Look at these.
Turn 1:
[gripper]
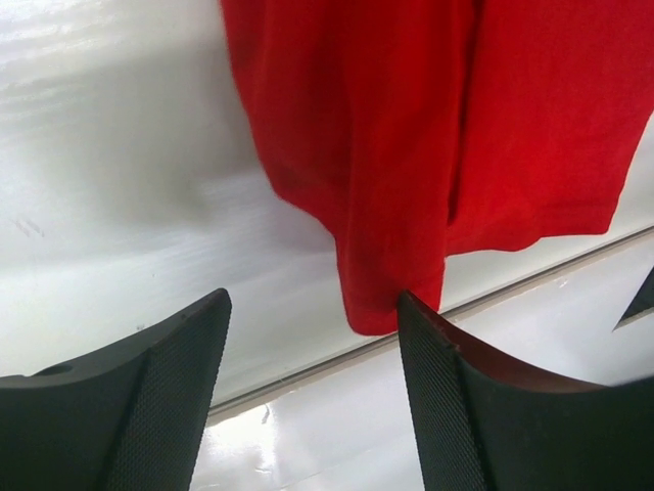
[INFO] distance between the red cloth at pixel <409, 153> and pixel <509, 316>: 19.3 cm
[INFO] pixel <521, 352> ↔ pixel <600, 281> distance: 8.1 cm
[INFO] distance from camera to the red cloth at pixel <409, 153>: 13.5 cm
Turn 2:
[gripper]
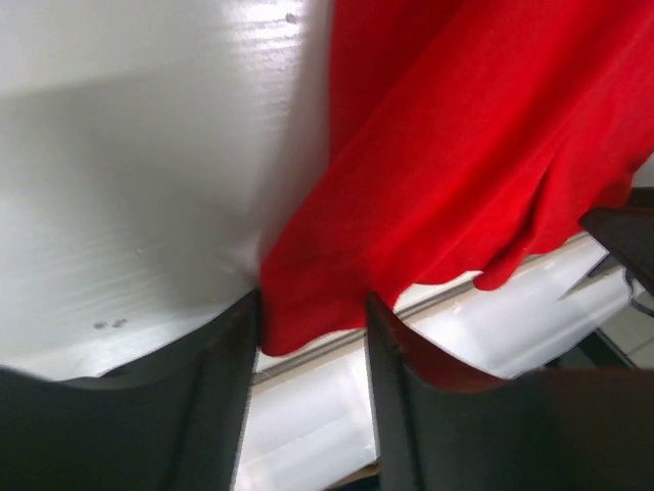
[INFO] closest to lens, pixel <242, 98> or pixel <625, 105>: pixel <242, 98>
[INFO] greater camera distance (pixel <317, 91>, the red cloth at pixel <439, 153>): the red cloth at pixel <439, 153>
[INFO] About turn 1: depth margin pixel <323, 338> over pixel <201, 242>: 6.7 cm
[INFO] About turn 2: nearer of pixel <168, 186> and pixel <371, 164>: pixel <168, 186>
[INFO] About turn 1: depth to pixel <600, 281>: 29.8 cm
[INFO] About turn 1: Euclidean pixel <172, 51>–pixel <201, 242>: 7.3 cm
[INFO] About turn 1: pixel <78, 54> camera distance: 11.2 cm
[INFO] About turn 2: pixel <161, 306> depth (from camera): 12.2 cm
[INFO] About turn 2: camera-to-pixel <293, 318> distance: 14.6 cm
